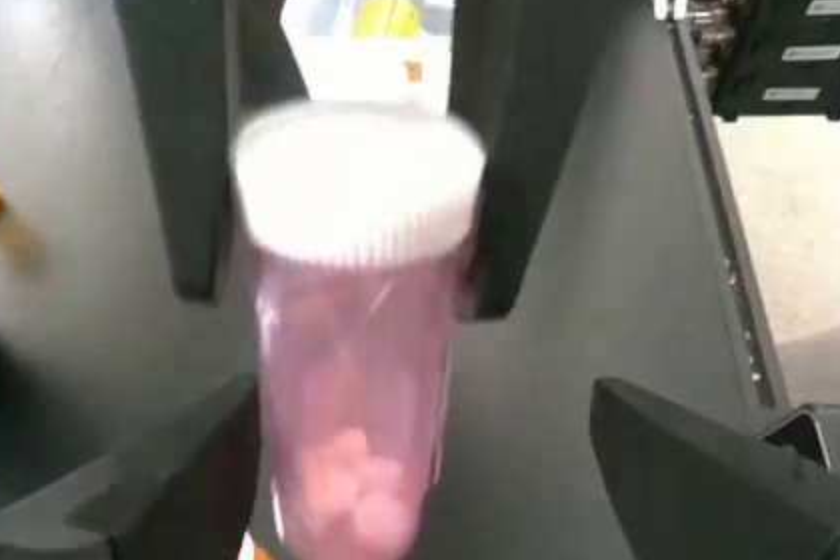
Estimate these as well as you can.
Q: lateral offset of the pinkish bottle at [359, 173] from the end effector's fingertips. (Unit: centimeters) Left by 1.1 centimeters
